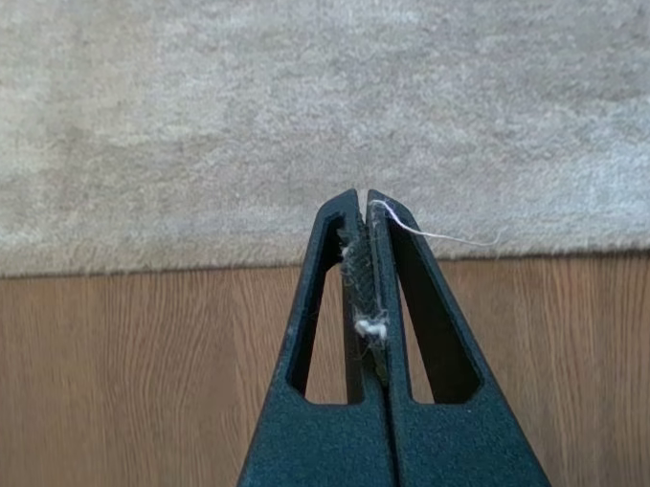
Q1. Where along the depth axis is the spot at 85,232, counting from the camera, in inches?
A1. Maybe 22.2 in.

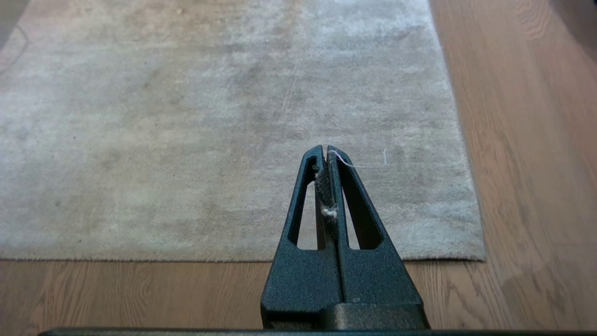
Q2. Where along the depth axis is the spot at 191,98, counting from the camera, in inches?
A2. Maybe 34.4 in.

